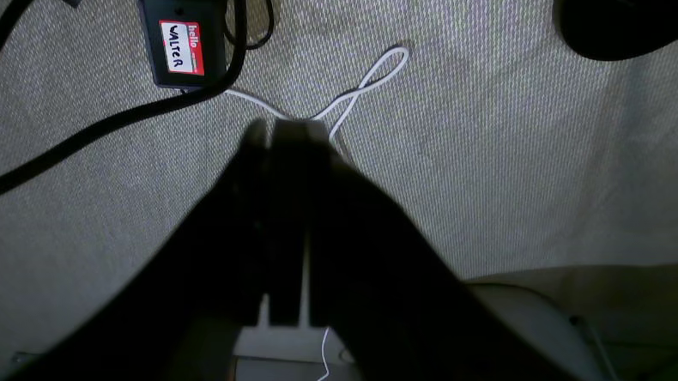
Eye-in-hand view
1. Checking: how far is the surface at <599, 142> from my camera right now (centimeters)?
About 103.6 cm
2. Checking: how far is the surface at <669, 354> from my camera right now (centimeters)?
About 187.4 cm
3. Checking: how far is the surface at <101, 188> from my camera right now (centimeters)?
About 105.6 cm
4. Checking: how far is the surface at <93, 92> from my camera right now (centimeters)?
About 87.3 cm
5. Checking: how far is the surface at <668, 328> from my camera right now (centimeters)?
About 169.1 cm
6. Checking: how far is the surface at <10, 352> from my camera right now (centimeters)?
About 163.2 cm
